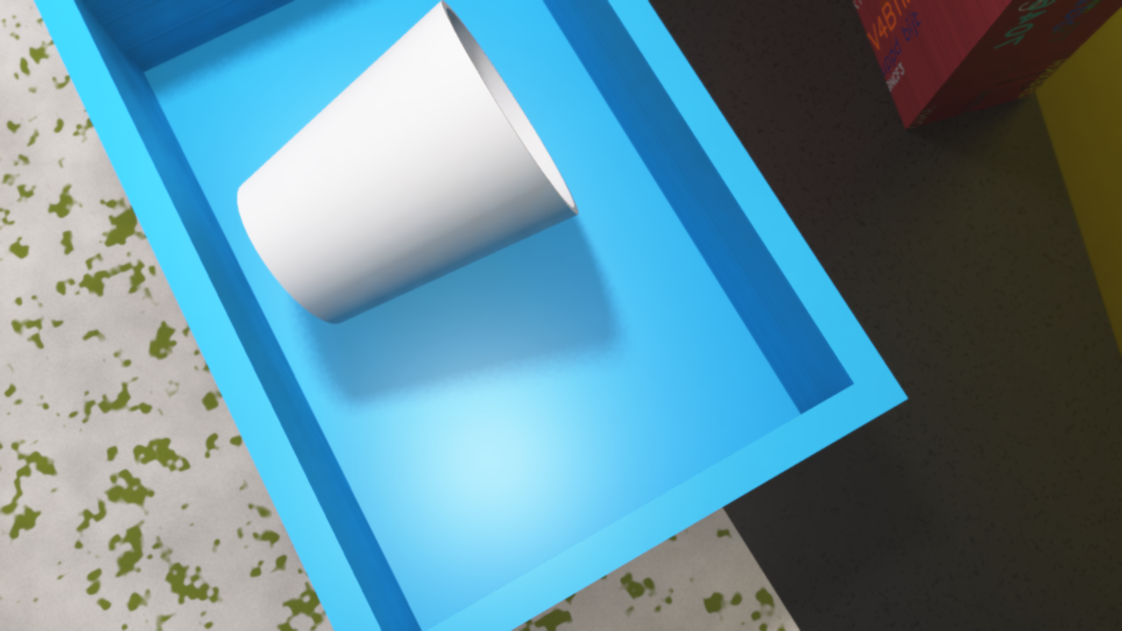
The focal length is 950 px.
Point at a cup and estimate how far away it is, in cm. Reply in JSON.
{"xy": [403, 178], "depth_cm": 31.3}
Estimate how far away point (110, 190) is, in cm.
41.4
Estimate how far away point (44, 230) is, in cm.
40.9
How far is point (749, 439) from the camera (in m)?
0.385
